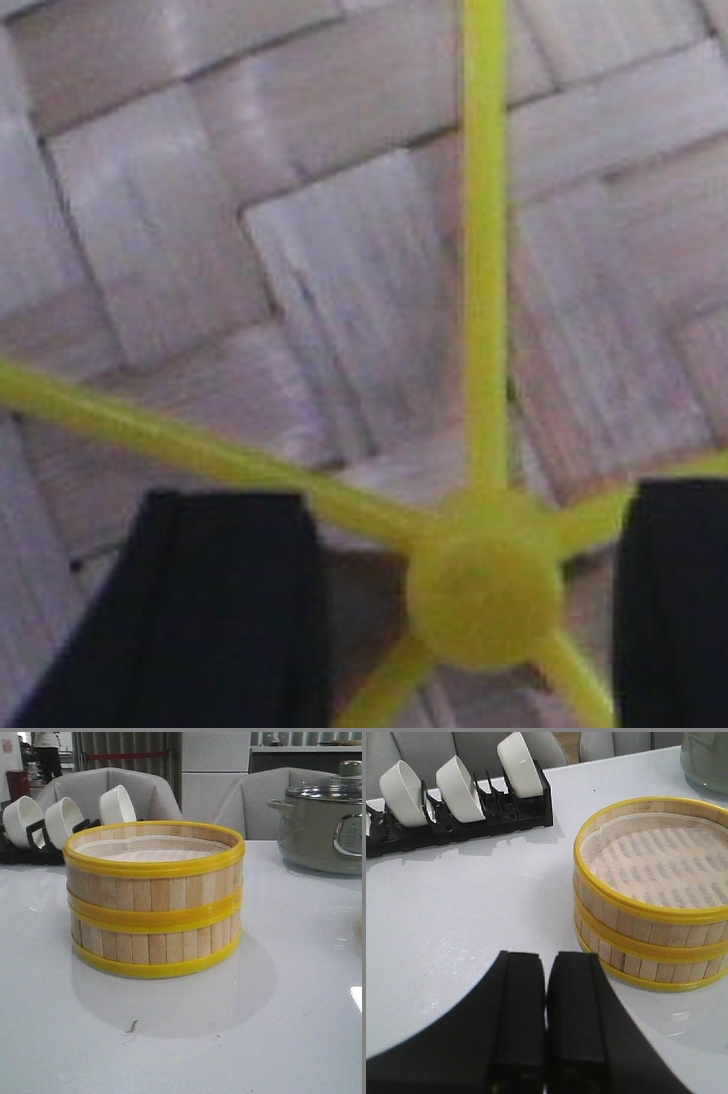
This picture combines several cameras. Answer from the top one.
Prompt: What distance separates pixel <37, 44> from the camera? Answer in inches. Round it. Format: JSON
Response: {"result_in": 6}

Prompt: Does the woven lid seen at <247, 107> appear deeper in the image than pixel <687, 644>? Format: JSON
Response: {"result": true}

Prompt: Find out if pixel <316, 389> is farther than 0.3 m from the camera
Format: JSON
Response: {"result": false}

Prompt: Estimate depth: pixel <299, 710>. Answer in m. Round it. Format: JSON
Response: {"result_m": 0.09}

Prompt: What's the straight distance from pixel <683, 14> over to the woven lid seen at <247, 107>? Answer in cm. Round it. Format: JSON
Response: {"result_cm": 4}

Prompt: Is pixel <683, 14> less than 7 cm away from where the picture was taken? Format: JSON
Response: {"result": false}

